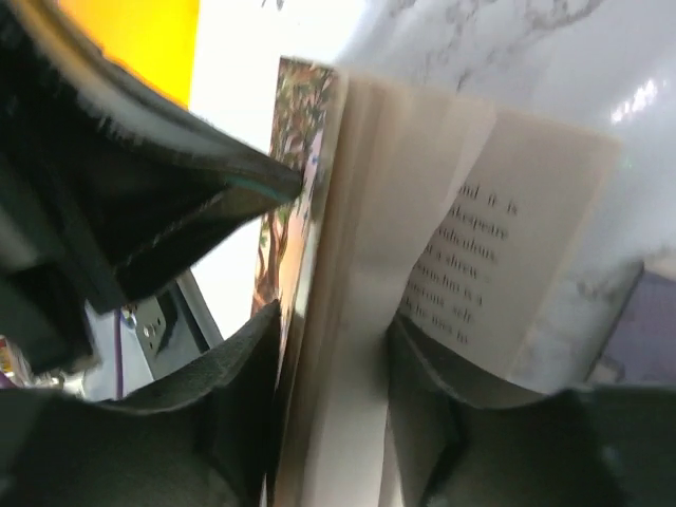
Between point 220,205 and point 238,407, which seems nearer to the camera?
point 238,407

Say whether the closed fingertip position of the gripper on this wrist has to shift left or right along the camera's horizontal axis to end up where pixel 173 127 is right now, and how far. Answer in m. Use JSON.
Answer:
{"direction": "left", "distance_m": 0.044}

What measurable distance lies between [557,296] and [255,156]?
10.5 cm

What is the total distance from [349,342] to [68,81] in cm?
9.1

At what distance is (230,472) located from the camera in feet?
0.234

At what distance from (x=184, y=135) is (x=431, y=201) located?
72 millimetres

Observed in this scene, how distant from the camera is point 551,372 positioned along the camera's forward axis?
0.112m

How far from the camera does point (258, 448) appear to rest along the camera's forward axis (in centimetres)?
9.5

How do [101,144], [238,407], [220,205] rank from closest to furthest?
1. [238,407]
2. [101,144]
3. [220,205]

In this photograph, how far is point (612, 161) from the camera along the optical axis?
9.4 centimetres

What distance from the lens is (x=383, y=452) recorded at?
0.135m

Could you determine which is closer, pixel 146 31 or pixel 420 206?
pixel 420 206

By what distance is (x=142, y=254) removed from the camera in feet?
0.447

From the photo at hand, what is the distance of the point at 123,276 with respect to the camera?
0.129 metres

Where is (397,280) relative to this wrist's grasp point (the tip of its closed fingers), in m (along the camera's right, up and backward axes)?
(0.020, 0.013, 0.031)

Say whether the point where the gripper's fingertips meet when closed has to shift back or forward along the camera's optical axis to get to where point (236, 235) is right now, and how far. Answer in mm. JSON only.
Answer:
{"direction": "forward", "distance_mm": 83}

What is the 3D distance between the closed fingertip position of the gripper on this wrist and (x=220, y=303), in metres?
0.134

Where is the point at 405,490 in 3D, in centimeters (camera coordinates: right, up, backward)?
(1.6, -5.3, -9.2)

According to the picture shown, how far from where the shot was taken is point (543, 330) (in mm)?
112

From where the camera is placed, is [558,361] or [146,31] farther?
[146,31]

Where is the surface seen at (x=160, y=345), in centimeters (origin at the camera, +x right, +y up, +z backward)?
(-14.5, -7.5, -33.9)

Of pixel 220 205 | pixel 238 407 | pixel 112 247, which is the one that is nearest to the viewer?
pixel 238 407

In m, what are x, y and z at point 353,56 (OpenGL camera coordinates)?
(0.006, 0.070, -0.146)

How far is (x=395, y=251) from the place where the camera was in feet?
0.373

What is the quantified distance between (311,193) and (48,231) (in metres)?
0.098

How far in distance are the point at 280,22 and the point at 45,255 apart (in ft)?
0.444

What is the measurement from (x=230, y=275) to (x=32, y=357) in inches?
5.48
